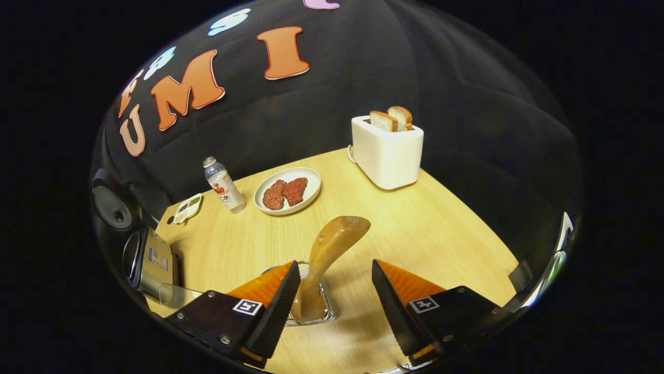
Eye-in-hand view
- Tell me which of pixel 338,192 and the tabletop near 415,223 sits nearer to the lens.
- The tabletop near 415,223
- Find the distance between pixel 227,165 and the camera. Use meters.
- 0.566 meters
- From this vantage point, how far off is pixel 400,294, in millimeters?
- 79 millimeters
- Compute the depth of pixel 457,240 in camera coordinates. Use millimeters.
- 234 millimeters
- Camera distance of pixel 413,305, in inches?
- 2.4 inches
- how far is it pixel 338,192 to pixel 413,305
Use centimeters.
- 35.6 centimeters
